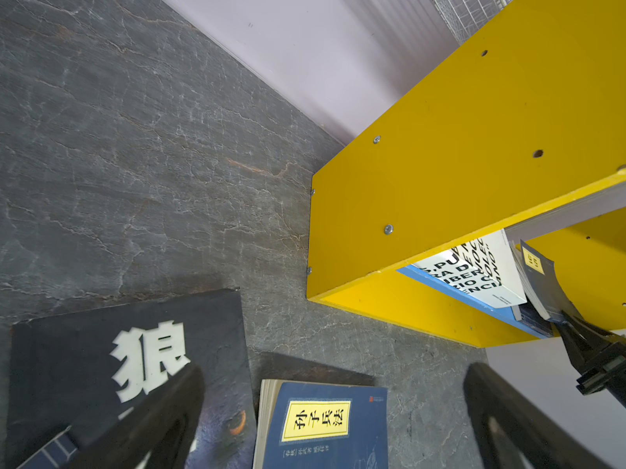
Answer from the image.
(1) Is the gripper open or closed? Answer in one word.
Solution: Open
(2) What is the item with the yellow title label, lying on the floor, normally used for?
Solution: It is a book, normally used for reading.
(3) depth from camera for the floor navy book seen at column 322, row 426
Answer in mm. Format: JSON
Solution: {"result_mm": 266}
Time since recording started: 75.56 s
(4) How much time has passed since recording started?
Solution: 75.56 seconds
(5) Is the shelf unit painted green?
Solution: No, the shelf unit is yellow.
